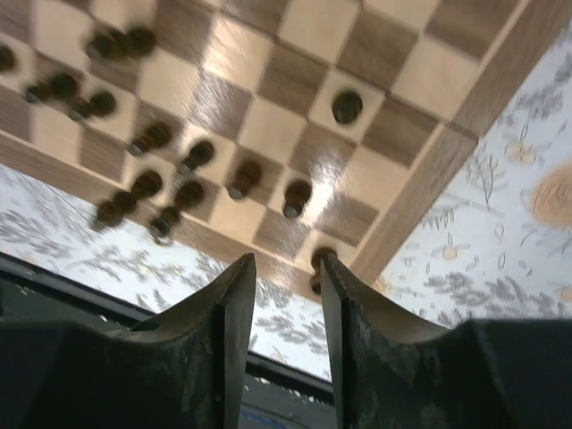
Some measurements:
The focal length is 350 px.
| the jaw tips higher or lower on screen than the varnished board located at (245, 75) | lower |
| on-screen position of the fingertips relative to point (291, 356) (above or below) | above |
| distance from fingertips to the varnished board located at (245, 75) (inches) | 4 |
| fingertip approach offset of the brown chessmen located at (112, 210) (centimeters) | 4 |
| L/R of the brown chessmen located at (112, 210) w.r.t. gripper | left |
